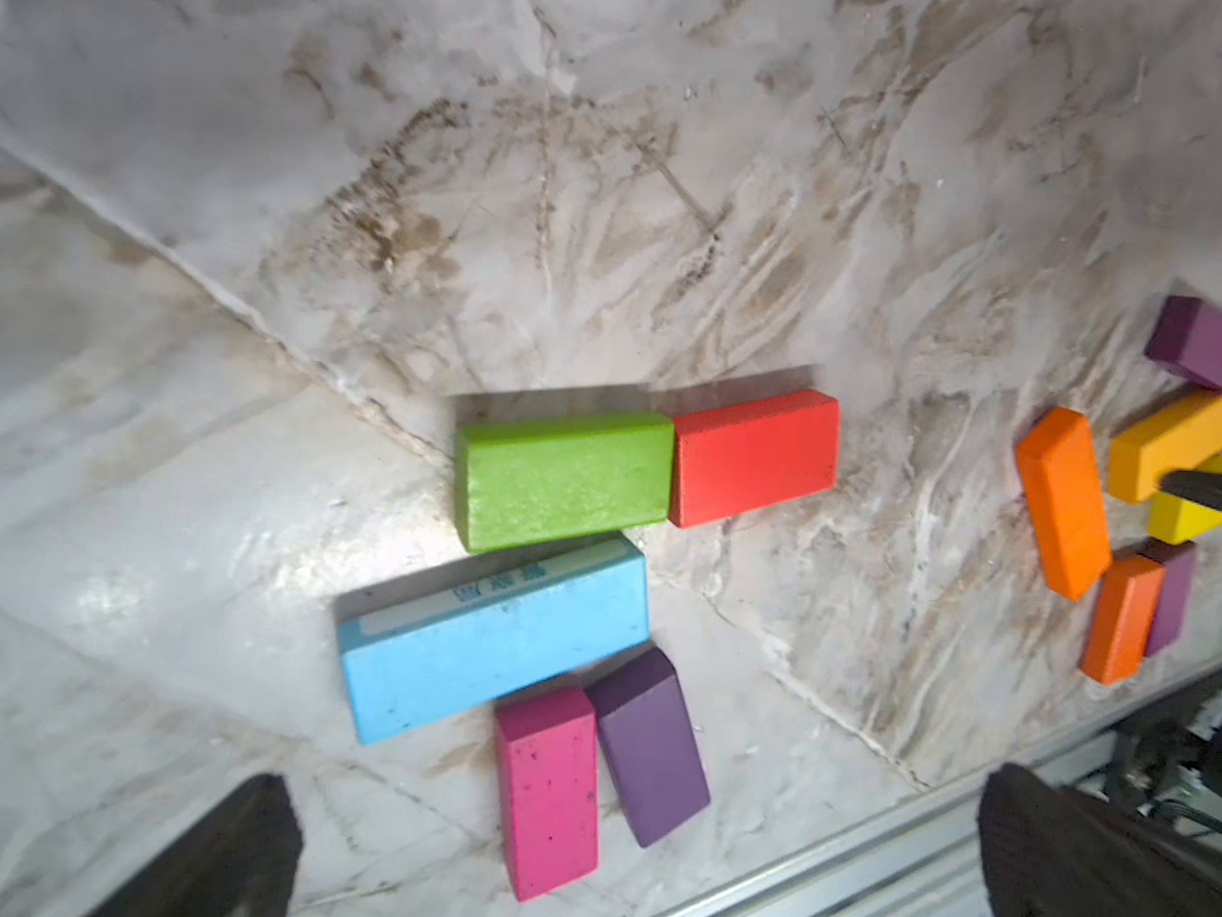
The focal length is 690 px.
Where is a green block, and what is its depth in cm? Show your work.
Position in the image: (558, 476)
Opposite edges: (457, 489), (670, 474)
Size in the image = sqrt((670 - 457)^2 + (489 - 474)^2) = 214 px
Physical size: about 6.1 cm
Depth = focal length * physical size / size in the image = 690 * 6.1 / 214 = 19.7 cm
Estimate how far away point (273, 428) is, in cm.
16.4
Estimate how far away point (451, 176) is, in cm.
16.7
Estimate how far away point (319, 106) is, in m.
0.15
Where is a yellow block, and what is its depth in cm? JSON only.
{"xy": [1193, 429], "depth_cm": 33.2}
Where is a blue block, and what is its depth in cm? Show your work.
Position in the image: (435, 655)
Opposite edges: (347, 686), (645, 580)
Size in the image = sqrt((645 - 347)^2 + (686 - 580)^2) = 316 px
Physical size: about 8.4 cm
Depth = focal length * physical size / size in the image = 690 * 8.4 / 316 = 18.3 cm
